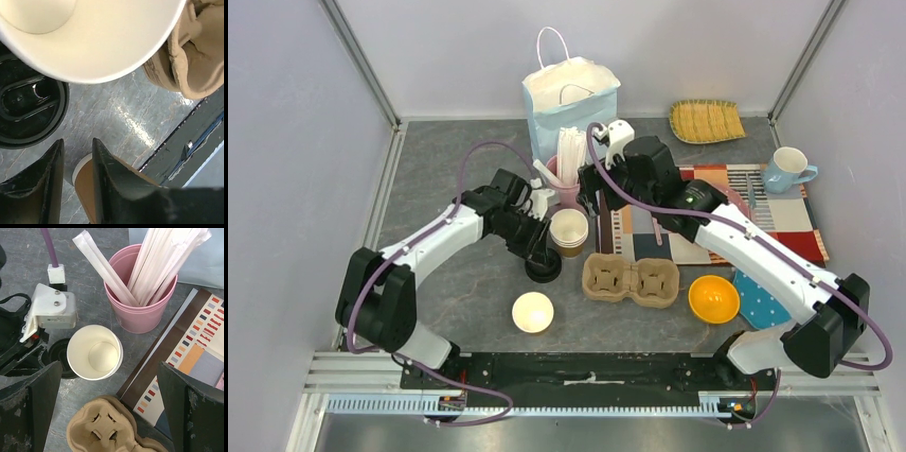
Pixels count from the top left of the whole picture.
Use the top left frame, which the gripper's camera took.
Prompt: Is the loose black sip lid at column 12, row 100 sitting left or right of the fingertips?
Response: left

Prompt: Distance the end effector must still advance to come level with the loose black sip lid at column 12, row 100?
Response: around 1.6in

